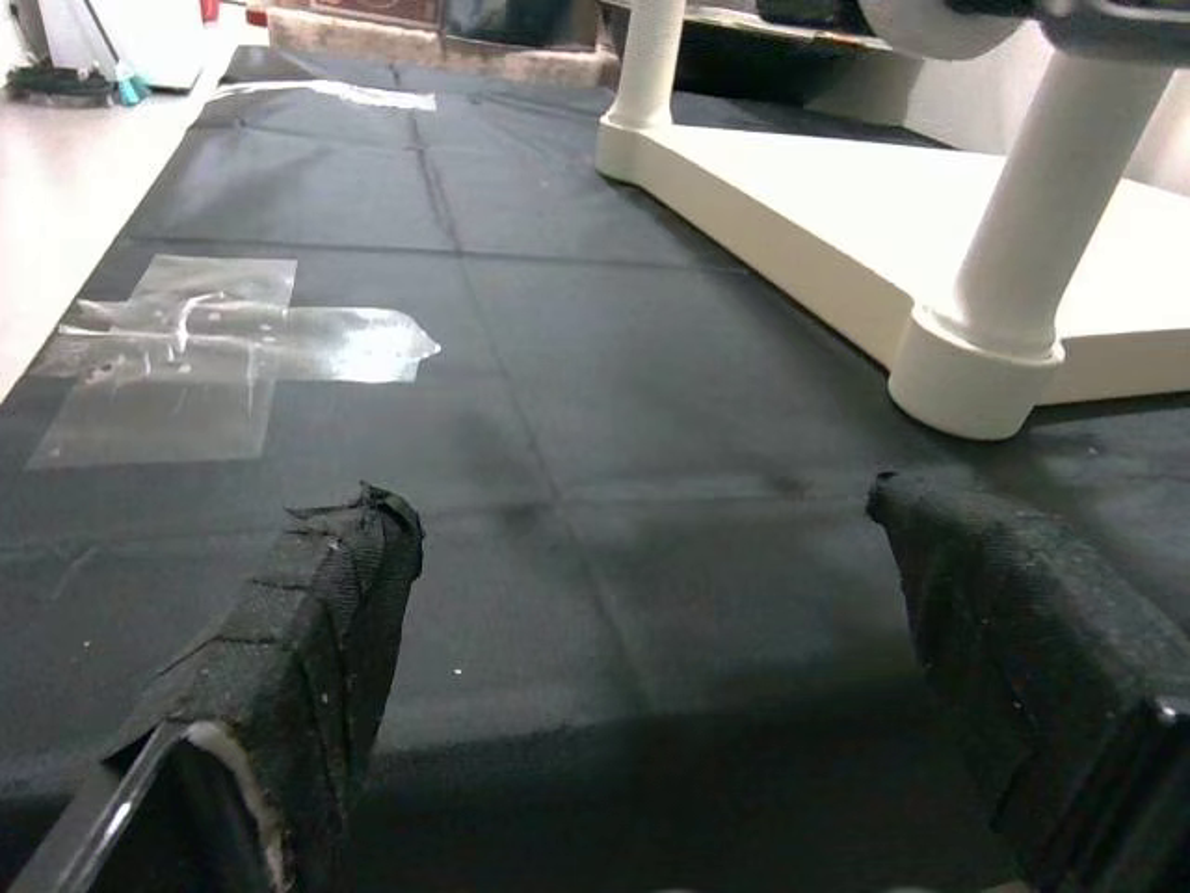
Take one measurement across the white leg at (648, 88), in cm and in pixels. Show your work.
Physical span ≈ 3.7 cm
Endpoints: (620, 81), (670, 95)
Span in the image = sqrt((670 - 620)^2 + (95 - 81)^2) = 52 px
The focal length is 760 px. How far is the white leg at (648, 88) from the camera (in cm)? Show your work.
Distance = focal length * physical span / span in the image = 760 * 3.7 / 52 = 54.1 cm
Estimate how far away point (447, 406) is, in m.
0.256
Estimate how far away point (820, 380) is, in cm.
32.1
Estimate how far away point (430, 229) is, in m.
0.398
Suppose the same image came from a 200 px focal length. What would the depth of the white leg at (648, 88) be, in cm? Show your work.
Distance = focal length * physical span / span in the image = 200 * 3.7 / 52 = 14.2 cm
